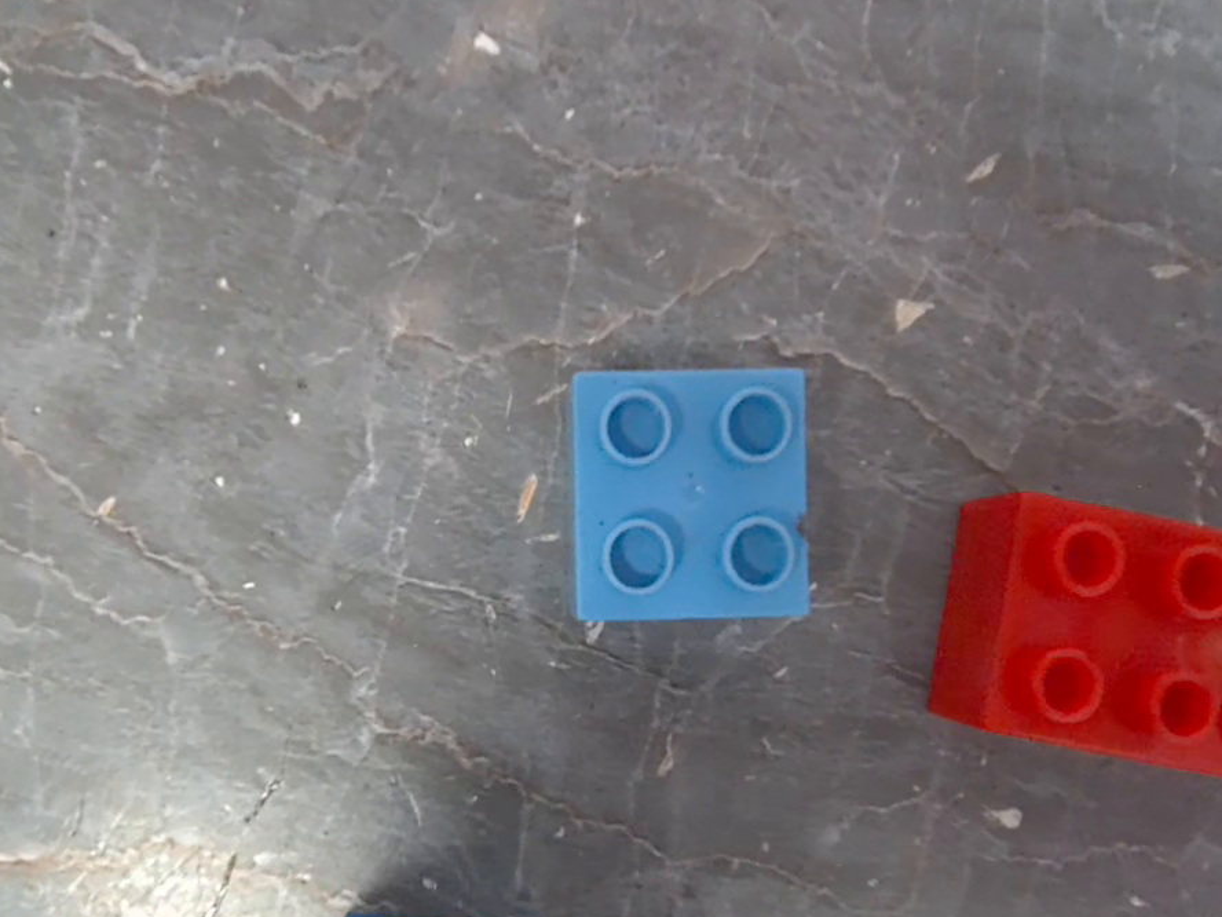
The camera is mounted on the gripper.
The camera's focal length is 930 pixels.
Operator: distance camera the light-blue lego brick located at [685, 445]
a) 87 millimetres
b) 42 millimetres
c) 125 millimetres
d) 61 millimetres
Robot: c
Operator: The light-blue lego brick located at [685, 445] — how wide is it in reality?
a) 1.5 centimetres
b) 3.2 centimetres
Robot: b
